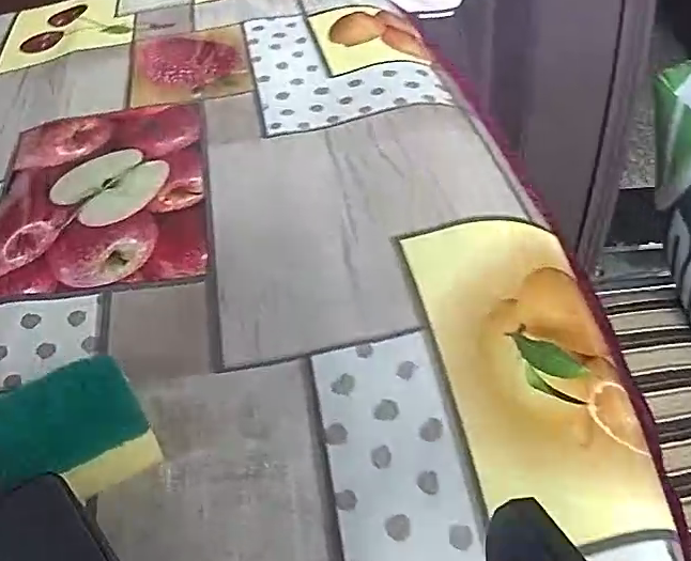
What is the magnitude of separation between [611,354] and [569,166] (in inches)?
34.27

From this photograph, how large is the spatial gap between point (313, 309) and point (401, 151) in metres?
0.115

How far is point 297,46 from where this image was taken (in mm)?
449

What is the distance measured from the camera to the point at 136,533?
0.686 ft

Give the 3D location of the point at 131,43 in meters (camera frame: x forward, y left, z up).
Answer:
(0.468, 0.159, 0.186)

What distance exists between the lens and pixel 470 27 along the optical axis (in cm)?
88.3

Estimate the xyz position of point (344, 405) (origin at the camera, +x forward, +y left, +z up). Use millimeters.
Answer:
(246, 0, -47)

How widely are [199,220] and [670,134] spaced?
39.4cm

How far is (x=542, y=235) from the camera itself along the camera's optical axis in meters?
0.310

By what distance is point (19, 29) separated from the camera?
510mm

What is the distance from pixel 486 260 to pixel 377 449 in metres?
0.101

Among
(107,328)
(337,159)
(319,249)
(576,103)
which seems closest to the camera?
(107,328)

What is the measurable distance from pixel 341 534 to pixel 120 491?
0.268 feet

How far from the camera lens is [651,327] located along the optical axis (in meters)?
0.505

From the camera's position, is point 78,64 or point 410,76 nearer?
point 410,76

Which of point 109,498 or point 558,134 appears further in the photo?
point 558,134

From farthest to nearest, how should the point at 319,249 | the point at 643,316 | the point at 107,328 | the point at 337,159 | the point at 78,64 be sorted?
the point at 643,316, the point at 78,64, the point at 337,159, the point at 319,249, the point at 107,328

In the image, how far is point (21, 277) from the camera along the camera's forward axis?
0.293 metres

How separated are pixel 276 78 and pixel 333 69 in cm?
3.8

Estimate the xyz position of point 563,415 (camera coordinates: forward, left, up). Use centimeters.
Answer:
(23.0, -8.1, -4.8)

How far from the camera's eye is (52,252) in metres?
0.306

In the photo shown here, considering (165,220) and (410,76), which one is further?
(410,76)

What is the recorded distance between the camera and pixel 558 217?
1.147 meters
